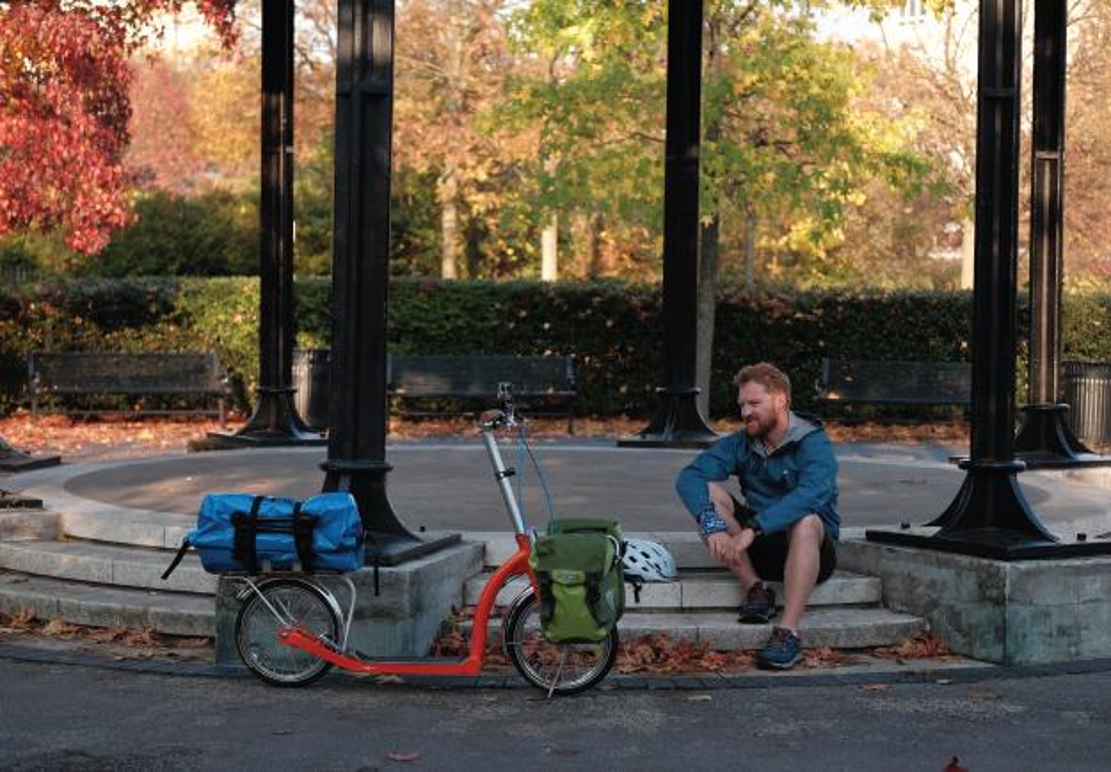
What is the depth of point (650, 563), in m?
8.68
